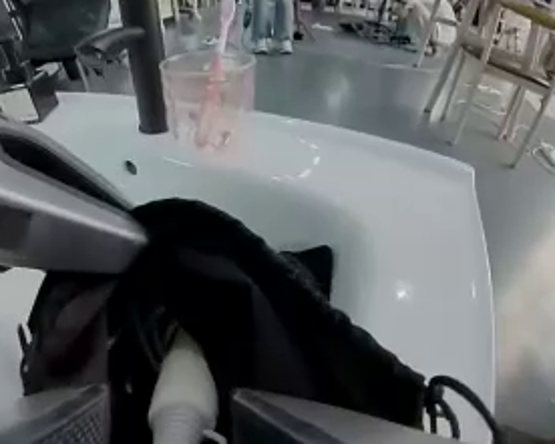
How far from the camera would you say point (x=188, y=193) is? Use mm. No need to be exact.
about 309 mm
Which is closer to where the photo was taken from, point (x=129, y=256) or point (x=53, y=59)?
point (x=129, y=256)
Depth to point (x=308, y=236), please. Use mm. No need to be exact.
about 282 mm
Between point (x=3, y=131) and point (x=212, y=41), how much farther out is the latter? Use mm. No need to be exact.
about 2634 mm
